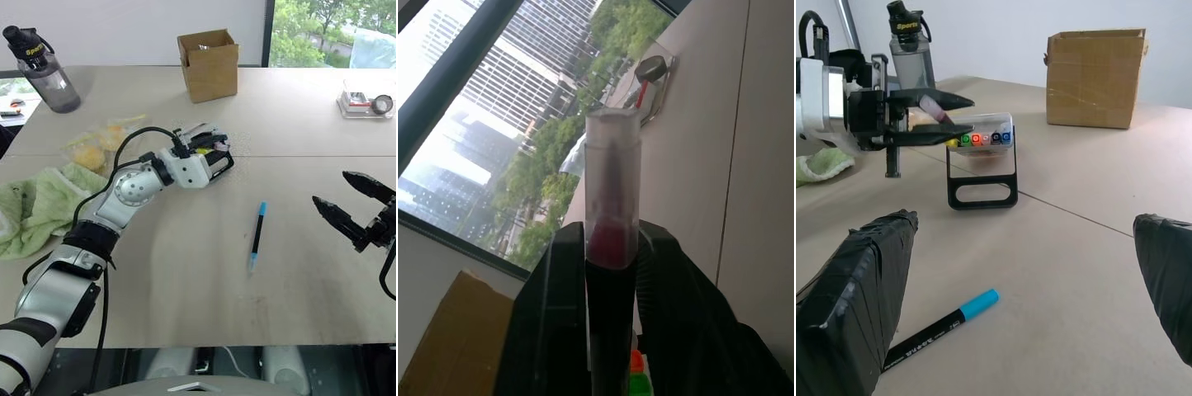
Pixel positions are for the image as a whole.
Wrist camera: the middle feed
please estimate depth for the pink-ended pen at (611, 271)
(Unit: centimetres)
7.6

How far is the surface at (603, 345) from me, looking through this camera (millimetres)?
81

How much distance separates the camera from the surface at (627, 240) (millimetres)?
75

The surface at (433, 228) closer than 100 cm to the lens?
Yes

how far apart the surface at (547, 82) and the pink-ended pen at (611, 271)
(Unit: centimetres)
122.8

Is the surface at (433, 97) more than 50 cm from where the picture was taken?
Yes

